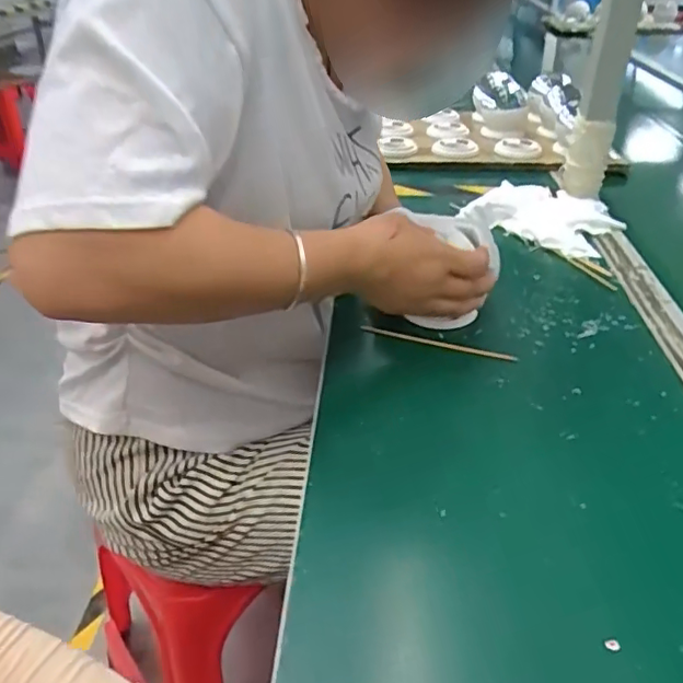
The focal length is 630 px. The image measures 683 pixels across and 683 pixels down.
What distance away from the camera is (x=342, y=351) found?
58.3cm

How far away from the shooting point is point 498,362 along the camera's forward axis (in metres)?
0.551

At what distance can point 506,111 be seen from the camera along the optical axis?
107.8 centimetres

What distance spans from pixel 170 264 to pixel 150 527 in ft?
1.116

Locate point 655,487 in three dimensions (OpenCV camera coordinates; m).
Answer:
(0.212, 0.099, 0.433)

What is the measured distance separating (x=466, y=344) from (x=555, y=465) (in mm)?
171

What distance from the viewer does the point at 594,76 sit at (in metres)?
0.818

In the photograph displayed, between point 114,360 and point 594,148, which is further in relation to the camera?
point 594,148

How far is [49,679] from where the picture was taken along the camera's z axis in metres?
0.268

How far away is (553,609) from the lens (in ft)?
1.177

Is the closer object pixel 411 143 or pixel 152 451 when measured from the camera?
pixel 152 451

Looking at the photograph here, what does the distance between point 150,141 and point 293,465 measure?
0.369 metres

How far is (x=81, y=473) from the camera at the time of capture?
2.128 ft

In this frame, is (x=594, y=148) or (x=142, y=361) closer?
(x=142, y=361)

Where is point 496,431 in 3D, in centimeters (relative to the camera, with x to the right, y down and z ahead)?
(11.4, 6.7, 46.9)

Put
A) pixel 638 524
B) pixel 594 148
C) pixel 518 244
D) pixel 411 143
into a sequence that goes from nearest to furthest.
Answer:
pixel 638 524 < pixel 518 244 < pixel 594 148 < pixel 411 143

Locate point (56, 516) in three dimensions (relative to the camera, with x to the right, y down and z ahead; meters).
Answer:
(-0.726, 0.444, 1.588)

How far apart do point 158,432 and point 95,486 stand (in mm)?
106

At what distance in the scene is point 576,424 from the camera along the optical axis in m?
0.486

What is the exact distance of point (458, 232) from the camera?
60.3 cm

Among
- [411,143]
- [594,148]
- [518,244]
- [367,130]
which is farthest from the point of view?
[411,143]

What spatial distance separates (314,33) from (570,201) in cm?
47.0

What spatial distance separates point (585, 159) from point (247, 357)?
0.564 meters
